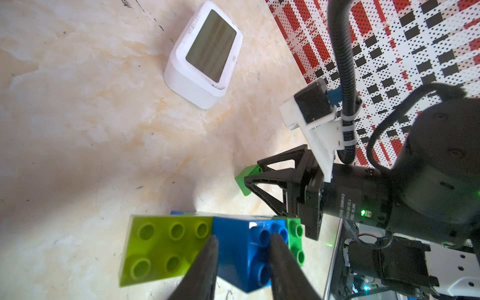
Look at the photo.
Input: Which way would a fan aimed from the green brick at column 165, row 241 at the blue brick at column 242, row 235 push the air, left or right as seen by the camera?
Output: right
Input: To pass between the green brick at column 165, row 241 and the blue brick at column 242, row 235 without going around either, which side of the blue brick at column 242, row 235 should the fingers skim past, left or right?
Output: left
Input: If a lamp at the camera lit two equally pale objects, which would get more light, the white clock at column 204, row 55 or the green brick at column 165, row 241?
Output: the green brick
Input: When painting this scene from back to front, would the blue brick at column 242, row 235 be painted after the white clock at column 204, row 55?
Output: yes
